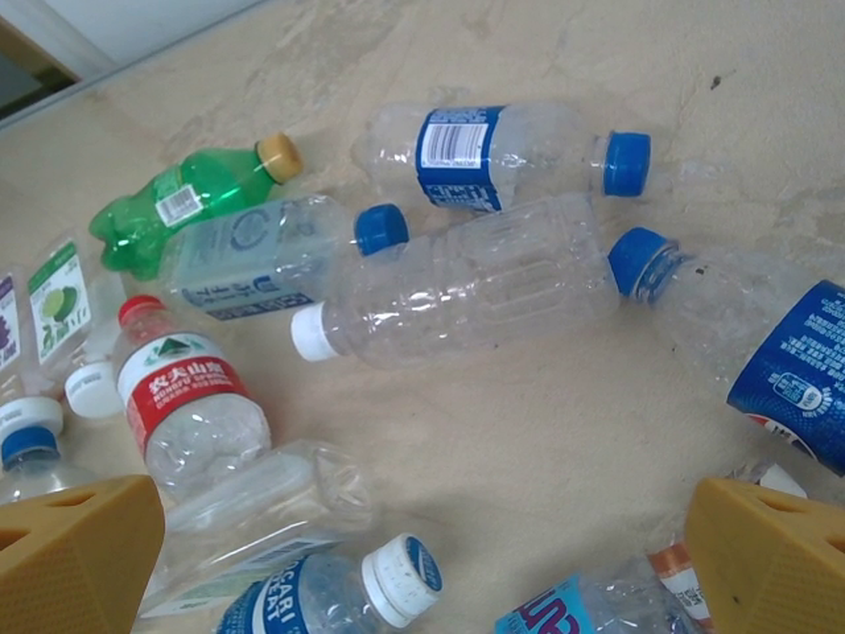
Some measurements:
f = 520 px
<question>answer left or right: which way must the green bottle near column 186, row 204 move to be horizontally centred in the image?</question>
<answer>right</answer>
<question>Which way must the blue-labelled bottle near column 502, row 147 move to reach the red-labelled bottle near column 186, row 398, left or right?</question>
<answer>left</answer>
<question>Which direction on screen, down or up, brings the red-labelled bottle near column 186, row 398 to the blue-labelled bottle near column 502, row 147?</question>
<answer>up</answer>
